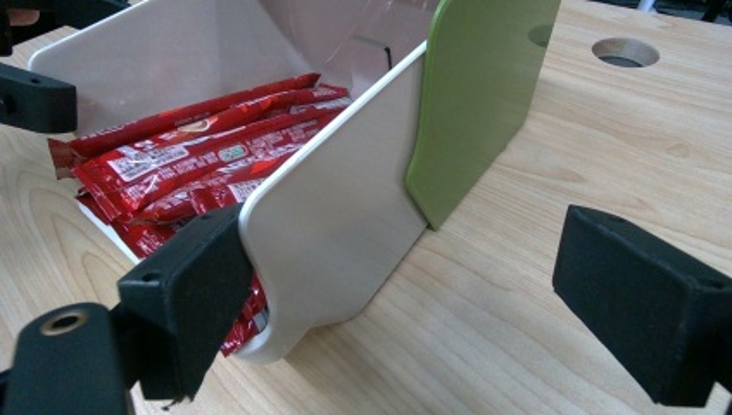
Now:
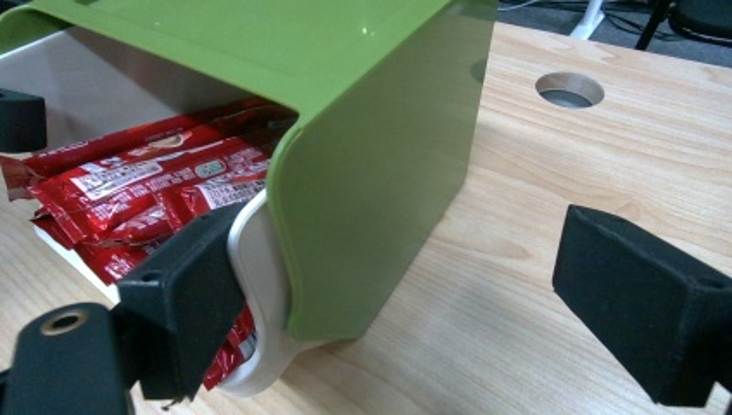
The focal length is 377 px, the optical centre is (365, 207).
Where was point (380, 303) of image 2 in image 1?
[454, 204]
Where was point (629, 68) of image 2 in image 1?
[686, 35]
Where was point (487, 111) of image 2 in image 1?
[547, 69]
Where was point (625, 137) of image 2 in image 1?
[678, 92]
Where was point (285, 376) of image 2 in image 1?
[373, 255]
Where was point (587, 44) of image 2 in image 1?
[645, 14]
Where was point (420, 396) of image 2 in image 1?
[488, 275]
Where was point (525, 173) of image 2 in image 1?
[581, 118]
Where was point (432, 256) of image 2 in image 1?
[496, 177]
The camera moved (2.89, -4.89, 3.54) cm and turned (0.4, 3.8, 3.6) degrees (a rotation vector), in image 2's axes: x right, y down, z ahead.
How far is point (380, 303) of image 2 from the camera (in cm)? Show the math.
Match in image 1: (454, 204)
Lens distortion: small
Without the rotation = (454, 204) rotated by (-0.4, -3.8, -3.6) degrees = (428, 202)
Disparity in y = 202 − 303 = -101 px
Pixels from centre = 202 − 207 = -5 px
Depth = (focal length × move down − pixels from centre × move ahead) ÷ disparity = (377 × (-4.89) − (-5) × 3.54) ÷ (-101) = (-1843.53 − (-17.7)) ÷ (-101) = -1825.83 ÷ (-101) = 18.1 cm
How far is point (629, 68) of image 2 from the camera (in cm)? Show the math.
Match in image 1: (686, 35)
Lens distortion: small
Without the rotation = (686, 35) rotated by (-0.4, -3.8, -3.6) degrees = (634, 29)
Disparity in y = 29 − 68 = -39 px
Pixels from centre = 29 − 207 = -178 px
Depth = (focal length × move down − pixels from centre × move ahead) ÷ disparity = (377 × (-4.89) − (-178) × 3.54) ÷ (-39) = (-1843.53 − (-630.12)) ÷ (-39) = -1213.41 ÷ (-39) = 31.1 cm
